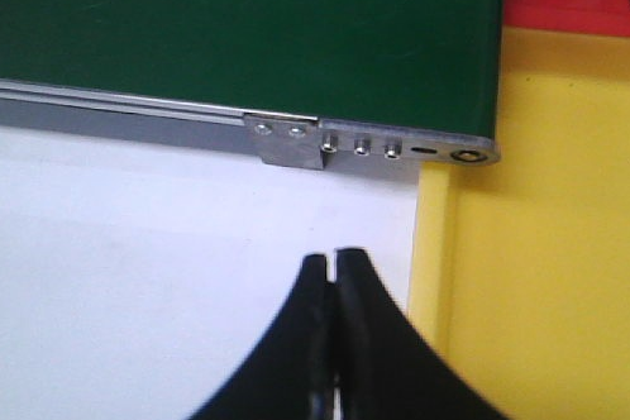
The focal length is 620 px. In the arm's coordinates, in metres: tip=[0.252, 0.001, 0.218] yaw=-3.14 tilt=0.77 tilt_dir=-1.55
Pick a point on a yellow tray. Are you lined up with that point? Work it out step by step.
Yellow tray: pixel (574, 285)
Going straight down, the gripper lands at: (353, 363)
Gap right in the image ≈ 0.109 m
Gap up in the image ≈ 0.034 m
Image right, in the arm's axes = (cos(yaw), sin(yaw)) = (cos(-3.14), sin(-3.14)) = (-1.000, -0.002)
Image up, in the arm's axes = (-sin(yaw), cos(yaw)) = (0.002, -1.000)
Move = gap right × image right + gap up × image up = 0.109 × (-1.000, -0.002) + 0.034 × (0.002, -1.000) = (-0.109, -0.034) m
Goal = tip + move = (0.252, 0.001) + (-0.109, -0.034) = (0.143, -0.033) m
Distance to move = √((-0.109)² + (-0.034)²) = 0.114 m
Lined up (within 0.02 m)? 0.114 ≥ 0.02, so no
